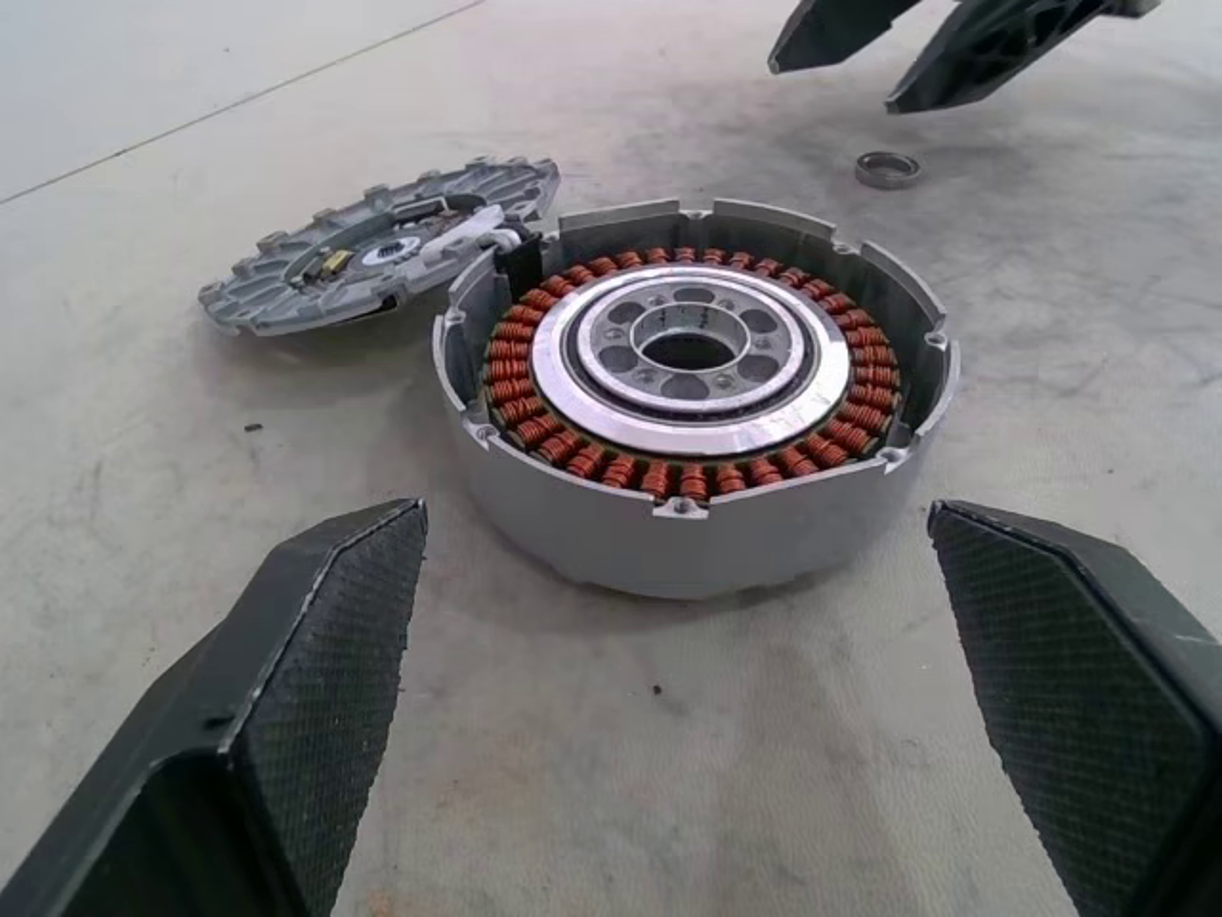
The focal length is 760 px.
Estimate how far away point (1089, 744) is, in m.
0.07
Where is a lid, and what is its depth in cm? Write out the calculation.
Position in the image: (371, 253)
Edge pixels: (216, 324), (557, 169)
Apparent size = √((557 - 216)² + (324 - 169)²) = 375 px
True size ≈ 9.1 cm
Depth = focal length × true size / apparent size = 760 × 9.1 / 375 = 18.4 cm
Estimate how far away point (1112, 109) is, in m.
0.26
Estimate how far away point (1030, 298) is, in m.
0.18
